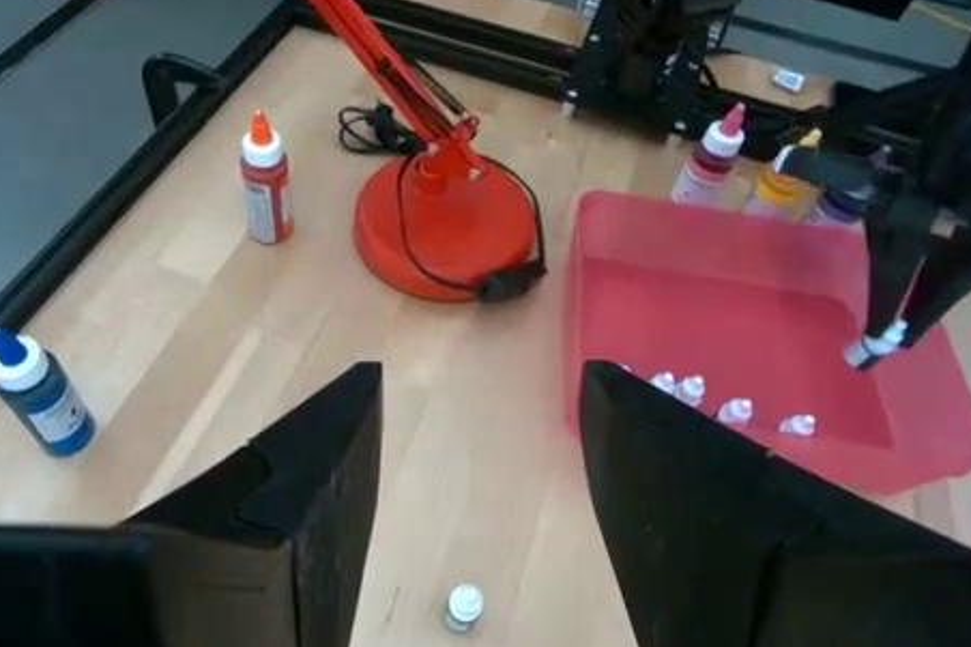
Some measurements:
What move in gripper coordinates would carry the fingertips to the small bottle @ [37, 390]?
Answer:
left 0.215 m, down 0.136 m, forward 0.242 m
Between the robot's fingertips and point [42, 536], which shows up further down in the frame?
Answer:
point [42, 536]
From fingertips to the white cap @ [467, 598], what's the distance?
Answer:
around 0.311 m
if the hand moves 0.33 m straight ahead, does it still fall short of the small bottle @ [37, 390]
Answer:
no
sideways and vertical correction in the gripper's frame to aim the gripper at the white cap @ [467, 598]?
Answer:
right 0.024 m, down 0.238 m
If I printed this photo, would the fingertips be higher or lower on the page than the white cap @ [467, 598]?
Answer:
higher
